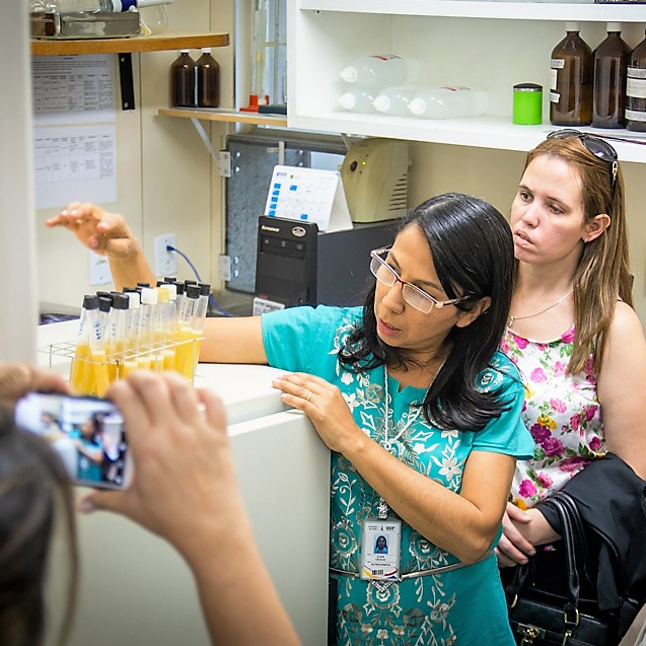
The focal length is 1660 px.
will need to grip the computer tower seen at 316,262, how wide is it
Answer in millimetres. 181 millimetres
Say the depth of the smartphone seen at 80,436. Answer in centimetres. 195.1 centimetres
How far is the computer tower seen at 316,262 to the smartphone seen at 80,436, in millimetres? 1730 millimetres
